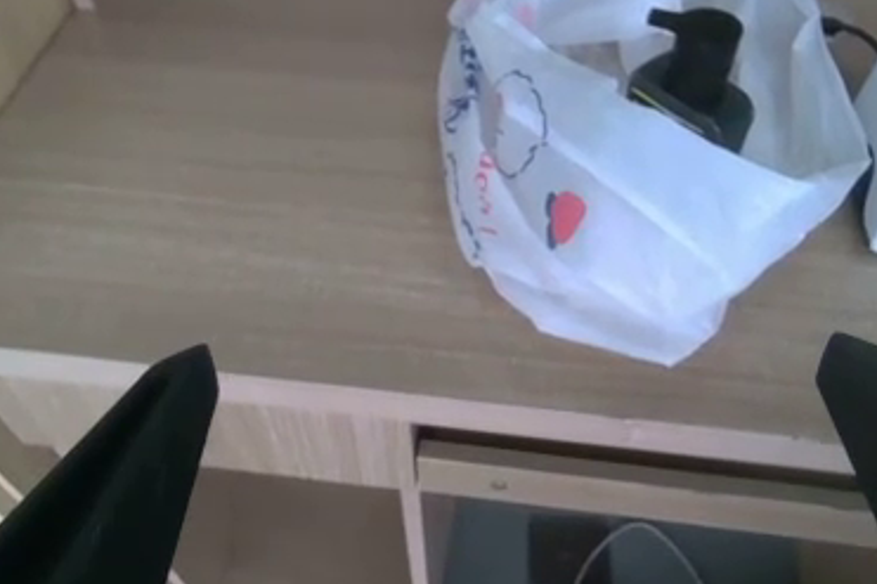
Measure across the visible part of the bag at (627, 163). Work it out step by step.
Physical size ≈ 22.7 cm
Opposite edges: (443, 163), (868, 163)
Apparent size = 868 - 443 = 425 px
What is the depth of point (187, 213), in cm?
47.5
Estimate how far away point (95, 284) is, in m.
0.444
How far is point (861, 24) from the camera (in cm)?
60.8
